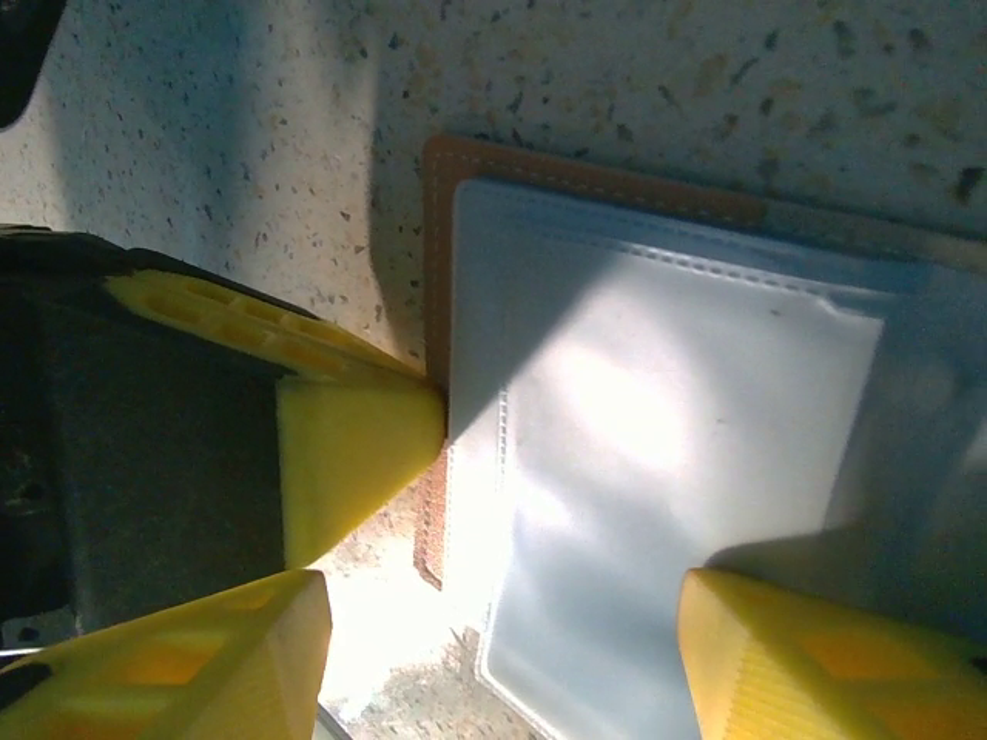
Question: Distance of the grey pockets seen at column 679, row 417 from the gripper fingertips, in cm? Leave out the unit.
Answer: 3.9

